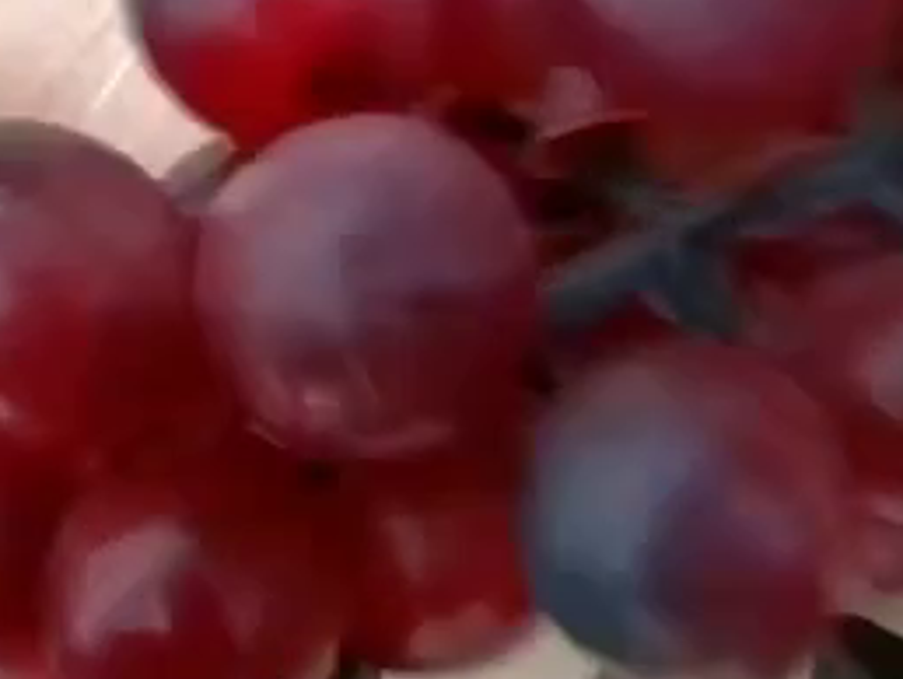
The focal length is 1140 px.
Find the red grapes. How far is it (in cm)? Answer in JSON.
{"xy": [407, 369], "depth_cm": 6.7}
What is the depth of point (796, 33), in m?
0.065
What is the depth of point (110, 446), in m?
0.075
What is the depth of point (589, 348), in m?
0.077
